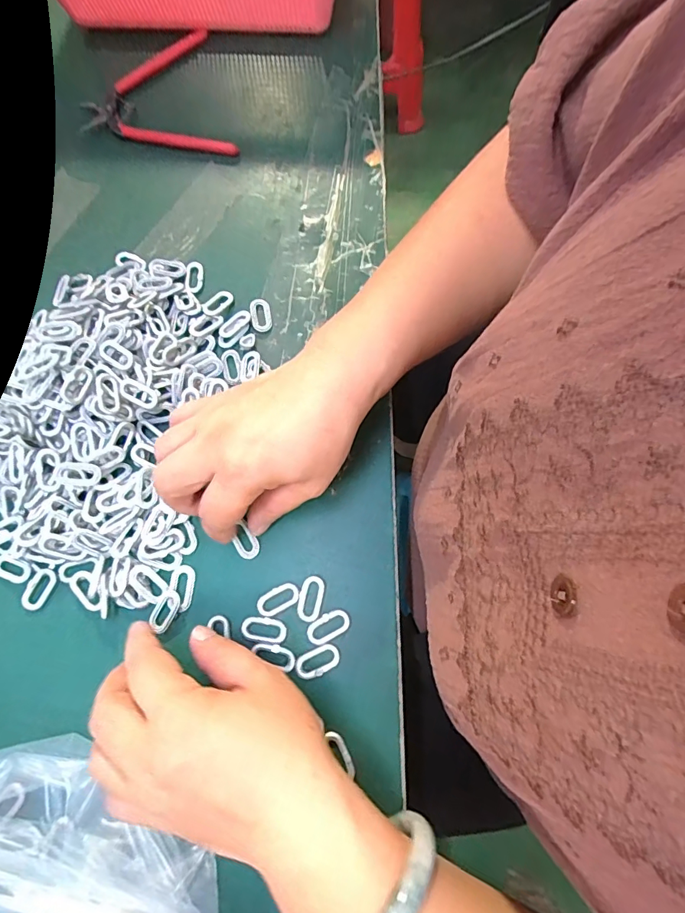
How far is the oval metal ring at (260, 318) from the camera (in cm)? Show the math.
Endpoints: (258, 298), (263, 333)
Actual size ≈ 2.6 cm
Size in pixels = √((263 − 258)² + (333 − 298)²) = 35 px
Focal length ≈ 440 px
Depth = focal length × actual size ÷ size in pixels = 440 × 2.6 ÷ 35 = 32.7 cm
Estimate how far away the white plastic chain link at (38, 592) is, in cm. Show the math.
Endpoints: (49, 568), (25, 609)
Actual size ≈ 3.0 cm
Size in pixels = √((49 − 25)² + (609 − 568)²) = 48 px
Depth = focal length × actual size ÷ size in pixels = 440 × 3.0 ÷ 48 = 27.5 cm
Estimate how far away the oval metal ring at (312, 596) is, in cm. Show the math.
Endpoints: (315, 576), (306, 622)
Actual size ≈ 2.9 cm
Size in pixels = √((315 − 306)² + (622 − 576)²) = 47 px
Depth = focal length × actual size ÷ size in pixels = 440 × 2.9 ÷ 47 = 27.1 cm
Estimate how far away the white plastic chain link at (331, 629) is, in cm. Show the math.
Endpoints: (308, 639), (348, 615)
Actual size ≈ 2.8 cm
Size in pixels = √((348 − 308)² + (639 − 615)²) = 47 px
Depth = focal length × actual size ÷ size in pixels = 440 × 2.8 ÷ 47 = 26.2 cm
